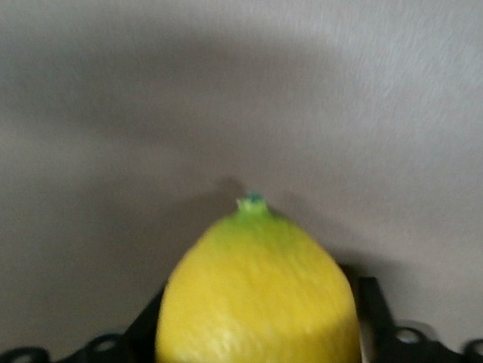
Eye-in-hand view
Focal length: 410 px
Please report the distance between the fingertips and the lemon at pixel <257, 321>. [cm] 6.8 centimetres.
